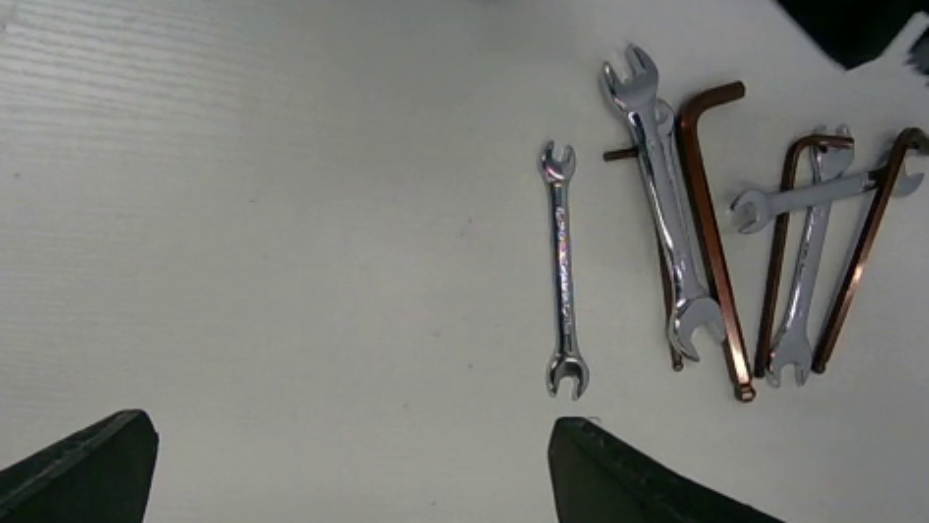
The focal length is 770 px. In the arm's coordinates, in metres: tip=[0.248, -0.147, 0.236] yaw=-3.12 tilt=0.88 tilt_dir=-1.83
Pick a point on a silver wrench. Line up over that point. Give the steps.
Silver wrench: pixel (792, 350)
Going straight down, the gripper lands at: (221, 354)
Offset right in the picture ≈ 0.328 m
Offset up in the picture ≈ -0.004 m
Picture right, in the arm's axes = (cos(yaw), sin(yaw)) = (cos(-3.12), sin(-3.12)) = (-1.000, -0.022)
Picture up, in the arm's axes = (-sin(yaw), cos(yaw)) = (0.022, -1.000)
Move = offset right * picture right + offset up * picture up = 0.328 * (-1.000, -0.022) + (-0.004) * (0.022, -1.000) = (-0.328, -0.003) m
New position = tip + move = (0.248, -0.147) + (-0.328, -0.003) = (-0.080, -0.150) m
Length of the move = sqrt((-0.328)^2 + (-0.003)^2) = 0.328 m
Lined up before moving (within 0.02 m)? 0.328 >= 0.02, so no
